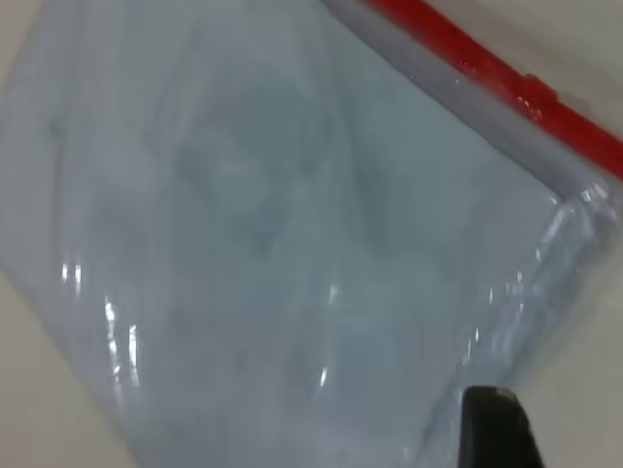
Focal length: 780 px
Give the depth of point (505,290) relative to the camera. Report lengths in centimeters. 26.1 cm, roughly.
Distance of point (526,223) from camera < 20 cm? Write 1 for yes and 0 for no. 0
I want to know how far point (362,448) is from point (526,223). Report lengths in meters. It comes to 0.105 m.
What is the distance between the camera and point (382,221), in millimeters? 289 mm from the camera.
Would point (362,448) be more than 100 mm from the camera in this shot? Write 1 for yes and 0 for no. 1
